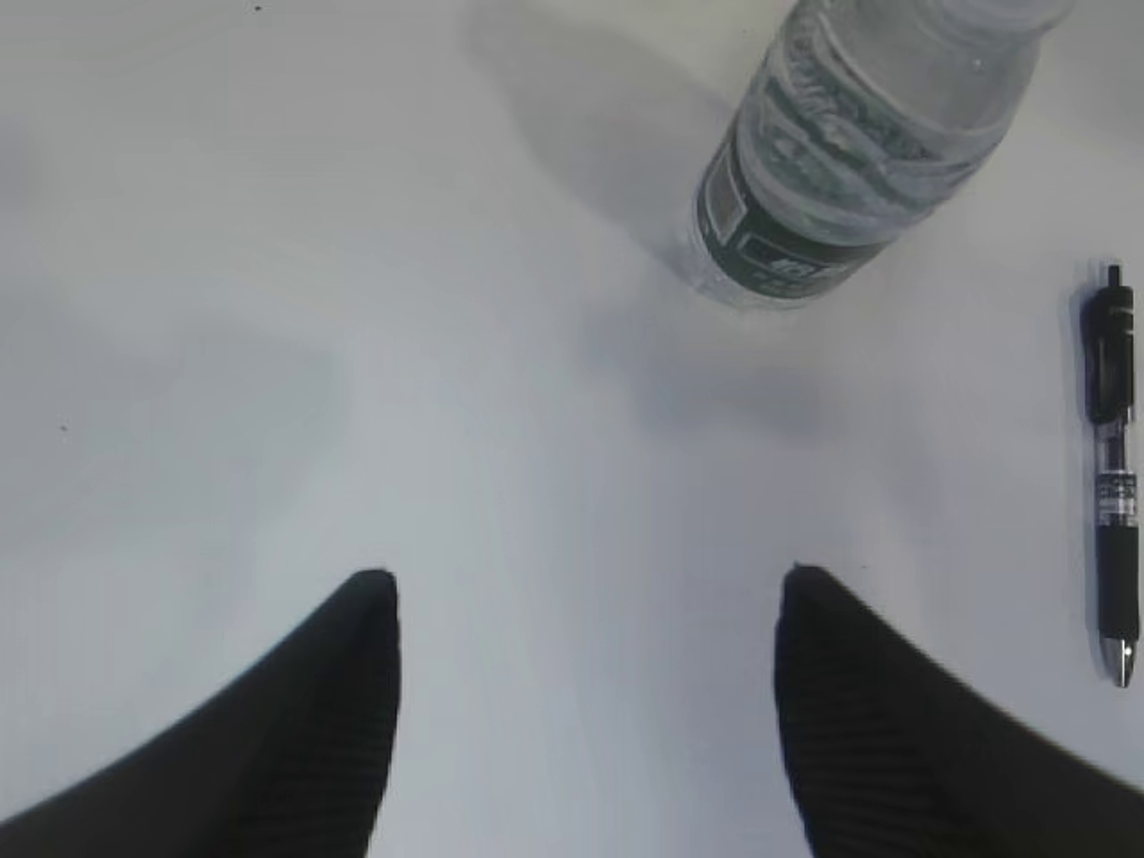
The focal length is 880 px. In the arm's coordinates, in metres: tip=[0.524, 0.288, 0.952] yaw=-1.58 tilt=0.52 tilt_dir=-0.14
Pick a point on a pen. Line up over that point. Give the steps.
Pen: at (1105, 317)
Going straight down, the gripper lands at: (540, 574)
Offset right in the picture: about 0.190 m
Offset up in the picture: about 0.089 m
Picture right, in the arm's axes = (cos(yaw), sin(yaw)) = (cos(-1.58), sin(-1.58)) = (-0.009, -1.000)
Picture up, in the arm's axes = (-sin(yaw), cos(yaw)) = (1.000, -0.009)
Move = offset right * picture right + offset up * picture up = 0.190 * (-0.009, -1.000) + 0.089 * (1.000, -0.009) = (0.087, -0.191) m
Target = tip + move = (0.524, 0.288) + (0.087, -0.191) = (0.611, 0.097) m
Distance to move = sqrt(0.087^2 + (-0.191)^2) = 0.210 m
Lined up to begin with (within 0.02 m)? 0.210 >= 0.02, so no
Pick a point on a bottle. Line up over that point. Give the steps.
Bottle: at (880, 102)
Going straight down, the gripper lands at: (540, 574)
Offset right in the picture: about 0.063 m
Offset up in the picture: about 0.101 m
Picture right, in the arm's axes = (cos(yaw), sin(yaw)) = (cos(-1.58), sin(-1.58)) = (-0.009, -1.000)
Picture up, in the arm's axes = (-sin(yaw), cos(yaw)) = (1.000, -0.009)
Move = offset right * picture right + offset up * picture up = 0.063 * (-0.009, -1.000) + 0.101 * (1.000, -0.009) = (0.100, -0.064) m
Target = tip + move = (0.524, 0.288) + (0.100, -0.064) = (0.624, 0.224) m
Distance to move = sqrt(0.100^2 + (-0.064)^2) = 0.119 m
Lined up to begin with (within 0.02 m)? 0.119 >= 0.02, so no
